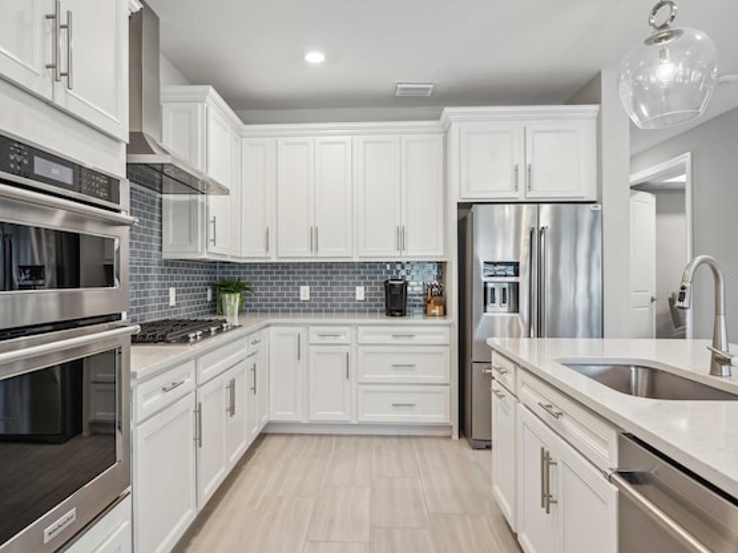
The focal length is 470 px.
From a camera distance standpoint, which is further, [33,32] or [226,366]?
[226,366]

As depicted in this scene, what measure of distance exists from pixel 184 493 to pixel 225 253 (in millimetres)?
1848

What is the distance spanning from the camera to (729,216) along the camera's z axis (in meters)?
4.58

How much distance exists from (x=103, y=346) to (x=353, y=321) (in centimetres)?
242

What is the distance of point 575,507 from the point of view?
4.81 feet

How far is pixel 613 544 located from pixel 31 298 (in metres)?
1.53

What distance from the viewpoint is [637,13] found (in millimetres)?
2854

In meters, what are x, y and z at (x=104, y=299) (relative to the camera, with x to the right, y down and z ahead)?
(-0.76, 0.07, 1.32)

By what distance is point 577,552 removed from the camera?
145 cm

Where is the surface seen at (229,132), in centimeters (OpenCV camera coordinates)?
(-108, -111, 359)

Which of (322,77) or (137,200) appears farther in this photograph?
(322,77)

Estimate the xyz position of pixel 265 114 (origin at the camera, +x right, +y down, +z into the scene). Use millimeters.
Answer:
(-945, -1468, 4249)

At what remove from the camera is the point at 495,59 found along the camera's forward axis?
11.0ft

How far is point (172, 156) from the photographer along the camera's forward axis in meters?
2.22

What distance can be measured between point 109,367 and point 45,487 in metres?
0.35

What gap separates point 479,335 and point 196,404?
2084 millimetres

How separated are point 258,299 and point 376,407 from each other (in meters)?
1.45

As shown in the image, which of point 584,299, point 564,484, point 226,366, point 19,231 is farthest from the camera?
point 584,299

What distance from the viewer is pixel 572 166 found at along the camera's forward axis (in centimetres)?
367

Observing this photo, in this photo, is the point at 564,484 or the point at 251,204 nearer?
the point at 564,484

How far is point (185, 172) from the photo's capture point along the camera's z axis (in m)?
2.45

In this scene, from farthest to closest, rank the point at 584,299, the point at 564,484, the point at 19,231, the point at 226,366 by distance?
the point at 584,299, the point at 226,366, the point at 564,484, the point at 19,231

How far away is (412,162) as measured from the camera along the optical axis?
3886 millimetres
